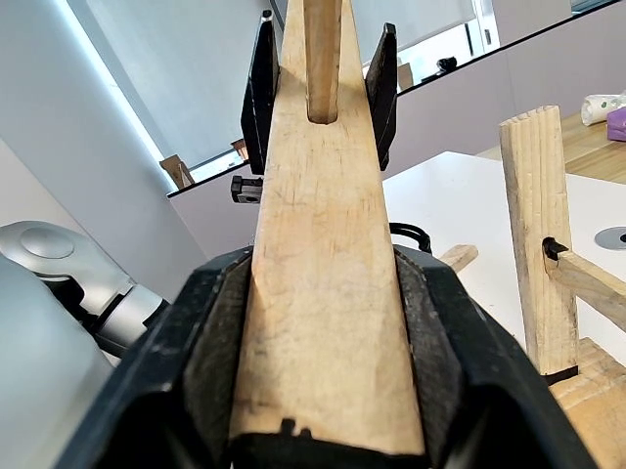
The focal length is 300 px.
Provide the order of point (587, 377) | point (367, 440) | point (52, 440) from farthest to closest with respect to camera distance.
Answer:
point (587, 377) > point (52, 440) > point (367, 440)

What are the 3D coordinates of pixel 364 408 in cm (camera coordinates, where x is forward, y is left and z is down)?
(6.6, -1.0, 3.6)

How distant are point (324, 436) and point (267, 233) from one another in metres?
0.06

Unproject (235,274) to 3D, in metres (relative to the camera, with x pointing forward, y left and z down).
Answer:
(0.074, 0.021, 0.007)

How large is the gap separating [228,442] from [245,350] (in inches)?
0.74

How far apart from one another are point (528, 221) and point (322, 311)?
22.2 centimetres

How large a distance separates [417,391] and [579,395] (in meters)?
0.28

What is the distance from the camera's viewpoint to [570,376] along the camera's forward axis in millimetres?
258

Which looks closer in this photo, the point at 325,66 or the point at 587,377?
the point at 325,66

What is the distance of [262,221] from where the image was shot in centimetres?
9.3

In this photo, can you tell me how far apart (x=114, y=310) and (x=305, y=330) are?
0.28 m

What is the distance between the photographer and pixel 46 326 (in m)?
0.22

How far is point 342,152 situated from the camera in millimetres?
108

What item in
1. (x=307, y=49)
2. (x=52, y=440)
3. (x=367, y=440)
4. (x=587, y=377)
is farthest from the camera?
(x=587, y=377)

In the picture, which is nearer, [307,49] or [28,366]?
[307,49]

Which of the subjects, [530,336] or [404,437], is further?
[530,336]

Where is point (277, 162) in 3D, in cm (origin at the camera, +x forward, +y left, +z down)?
(10.5, 1.5, -2.9)

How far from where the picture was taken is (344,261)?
8.5 centimetres

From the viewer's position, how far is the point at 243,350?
0.07 metres

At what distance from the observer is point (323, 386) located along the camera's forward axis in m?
0.07

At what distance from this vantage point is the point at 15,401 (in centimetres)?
18.4

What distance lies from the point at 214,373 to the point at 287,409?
19mm

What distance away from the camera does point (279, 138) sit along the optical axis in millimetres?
111
